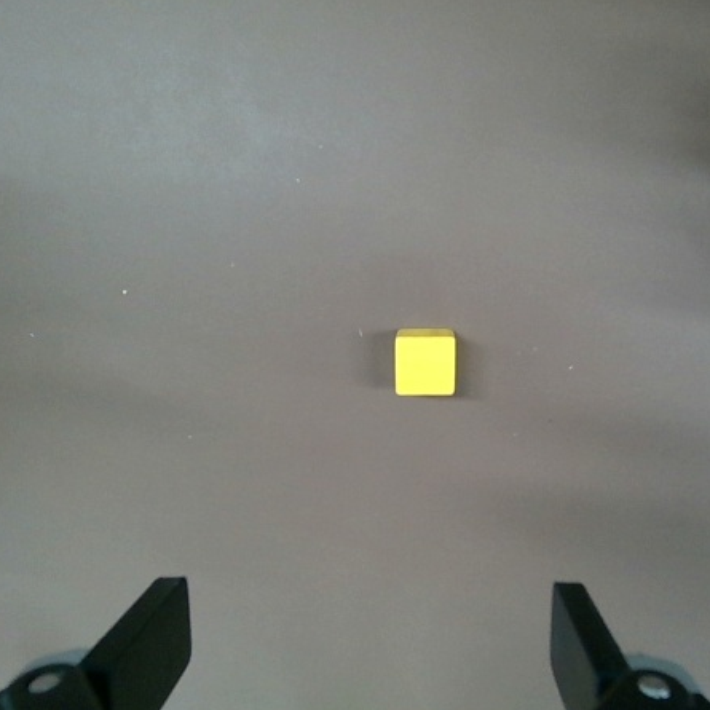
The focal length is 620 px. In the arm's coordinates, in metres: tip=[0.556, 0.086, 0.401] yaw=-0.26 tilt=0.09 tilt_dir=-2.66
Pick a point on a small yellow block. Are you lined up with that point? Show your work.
Small yellow block: pixel (425, 362)
Where the gripper would land: (428, 368)
Error right in the picture ≈ -0.002 m
Error up in the picture ≈ 0.005 m
Picture right, in the arm's axes = (cos(yaw), sin(yaw)) = (cos(-0.26), sin(-0.26)) = (0.966, -0.257)
Picture up, in the arm's axes = (-sin(yaw), cos(yaw)) = (0.257, 0.966)
Move = error right · picture right + error up · picture up = -0.002 · (0.966, -0.257) + 0.005 · (0.257, 0.966) = (-0.001, 0.005) m
New position = tip + move = (0.556, 0.086) + (-0.001, 0.005) = (0.555, 0.091) m
Length of the move = √((-0.001)² + 0.005²) = 0.005 m
Lined up (within 0.02 m)? 0.005 < 0.02, so yes
